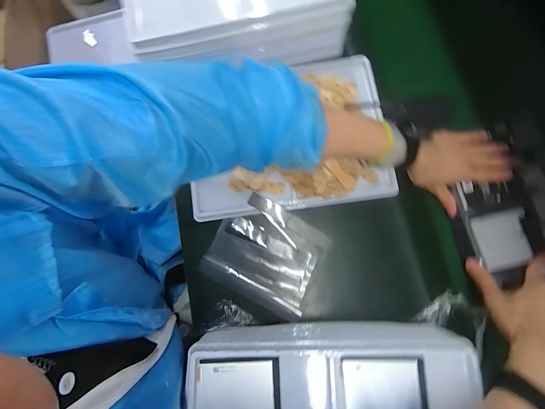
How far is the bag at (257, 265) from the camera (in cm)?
44.1
